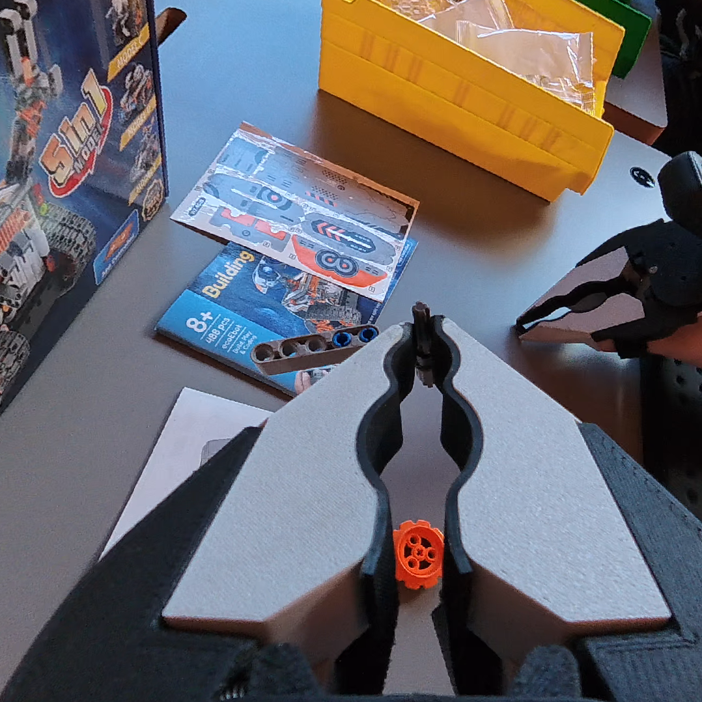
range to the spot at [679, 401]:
403 millimeters
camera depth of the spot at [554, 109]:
453 millimeters
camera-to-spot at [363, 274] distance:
424 millimeters
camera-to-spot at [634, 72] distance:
757 millimeters
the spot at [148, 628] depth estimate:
67 millimeters
